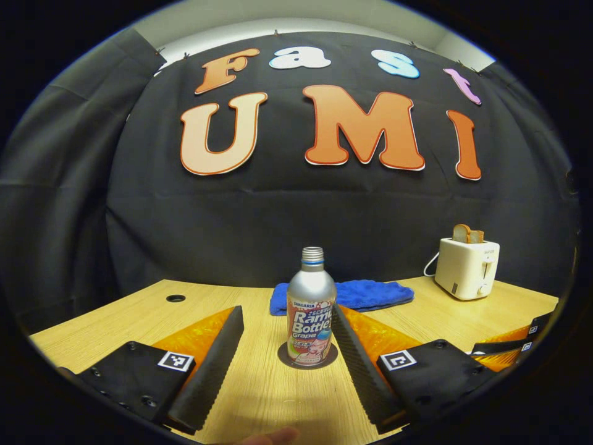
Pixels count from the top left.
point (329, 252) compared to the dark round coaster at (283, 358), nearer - the dark round coaster at (283, 358)
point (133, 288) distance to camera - 52.1 cm
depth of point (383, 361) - 6.3 cm
